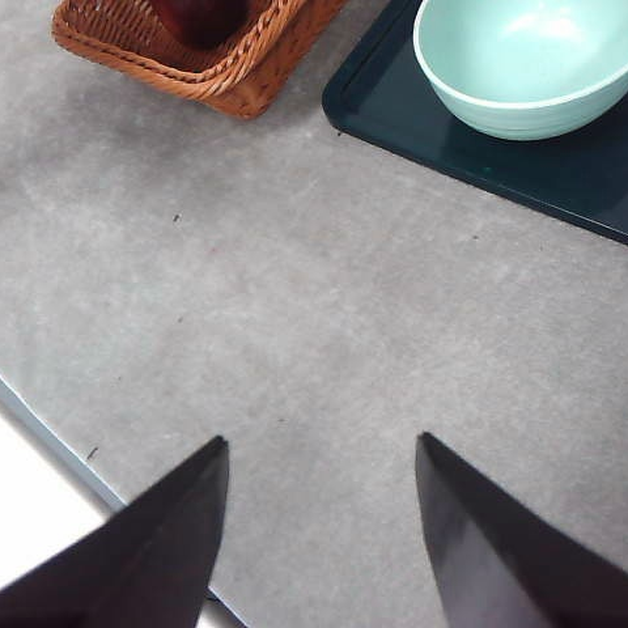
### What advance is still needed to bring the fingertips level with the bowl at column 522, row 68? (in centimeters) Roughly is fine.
27 cm.

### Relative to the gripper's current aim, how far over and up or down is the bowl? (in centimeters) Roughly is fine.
12 cm to the right; 8 cm up.

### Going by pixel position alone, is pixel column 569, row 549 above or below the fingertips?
Below.

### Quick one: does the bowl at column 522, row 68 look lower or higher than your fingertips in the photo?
Higher.

